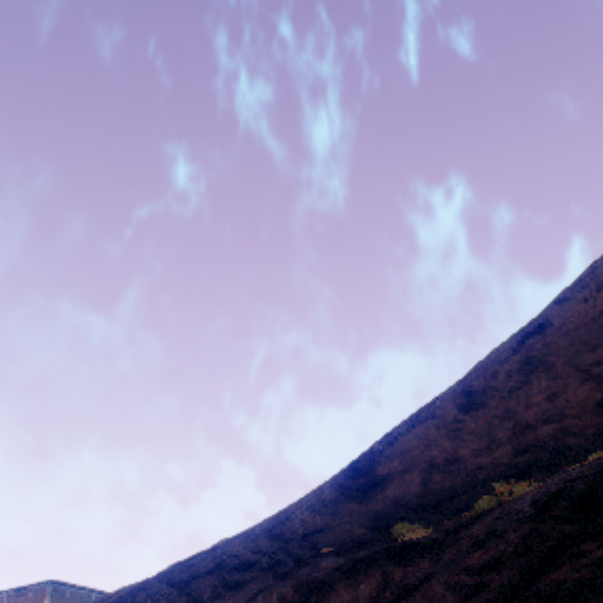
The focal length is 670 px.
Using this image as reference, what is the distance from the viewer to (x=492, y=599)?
7.44 metres

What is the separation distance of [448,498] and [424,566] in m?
3.39

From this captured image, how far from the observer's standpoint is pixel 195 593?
13.8 metres

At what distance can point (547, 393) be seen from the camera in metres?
13.4

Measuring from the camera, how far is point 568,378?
1314 centimetres

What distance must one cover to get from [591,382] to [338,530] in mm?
5879

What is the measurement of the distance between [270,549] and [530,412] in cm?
624

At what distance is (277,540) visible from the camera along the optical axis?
47.0ft

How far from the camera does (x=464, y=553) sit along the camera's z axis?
356 inches

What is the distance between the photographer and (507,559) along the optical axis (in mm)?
7978

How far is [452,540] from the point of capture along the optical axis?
32.0 ft

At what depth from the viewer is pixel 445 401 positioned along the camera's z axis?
51.1 feet

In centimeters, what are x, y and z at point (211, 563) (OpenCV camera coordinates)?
(-201, 611, 1499)

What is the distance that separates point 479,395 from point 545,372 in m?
1.72

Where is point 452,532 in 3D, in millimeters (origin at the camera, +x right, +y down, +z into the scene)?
(2403, 3699, 10050)

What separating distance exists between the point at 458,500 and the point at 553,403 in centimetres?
276

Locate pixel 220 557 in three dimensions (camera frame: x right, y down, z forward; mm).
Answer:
(-1832, 6026, 15154)
